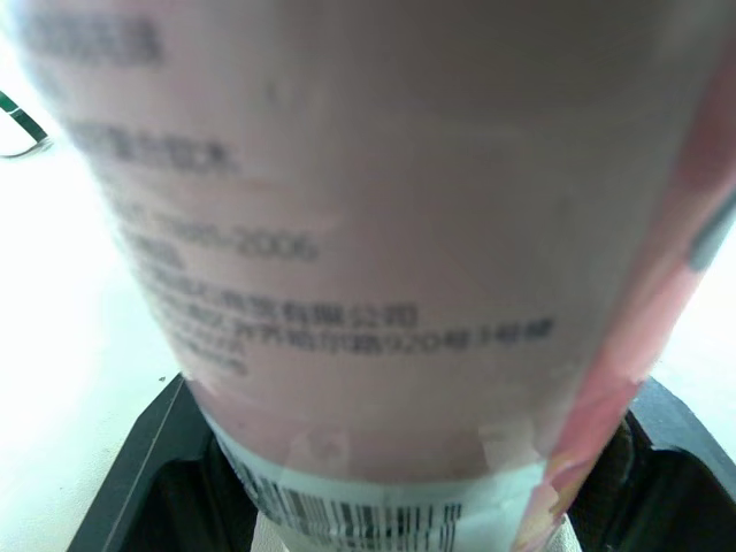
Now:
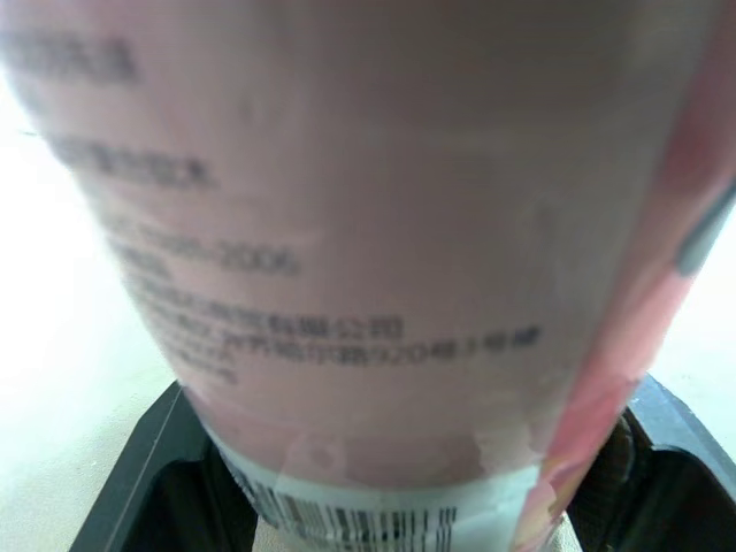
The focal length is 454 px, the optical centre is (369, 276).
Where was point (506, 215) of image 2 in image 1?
[510, 212]
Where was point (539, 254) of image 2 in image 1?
[544, 250]
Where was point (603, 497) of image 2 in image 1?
on the gripper
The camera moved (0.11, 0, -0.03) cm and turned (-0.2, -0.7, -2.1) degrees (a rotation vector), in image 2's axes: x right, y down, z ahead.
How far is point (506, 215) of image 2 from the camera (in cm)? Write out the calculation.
Same point in image 1: (510, 212)
Lens distortion: small
Without the rotation = (510, 212) rotated by (0.2, 0.7, 2.1) degrees = (518, 215)
Disparity in x = 518 - 506 = 12 px
Pixels from centre = 518 - 369 = 149 px
Depth = (focal length * move right - pixels from centre * move ahead) / disparity = (454 * 0.11 - 149 * (-0.03)) / 12 = (49.94 - (-4.47)) / 12 = 54.41 / 12 = 4.5 cm
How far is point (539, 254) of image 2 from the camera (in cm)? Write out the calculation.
Same point in image 1: (544, 250)
Lens distortion: small
Without the rotation = (544, 250) rotated by (0.2, 0.7, 2.1) degrees = (551, 255)
Disparity in x = 551 - 539 = 12 px
Pixels from centre = 551 - 369 = 182 px
Depth = (focal length * move right - pixels from centre * move ahead) / disparity = (454 * 0.11 - 182 * (-0.03)) / 12 = (49.94 - (-5.46)) / 12 = 55.4 / 12 = 4.6 cm
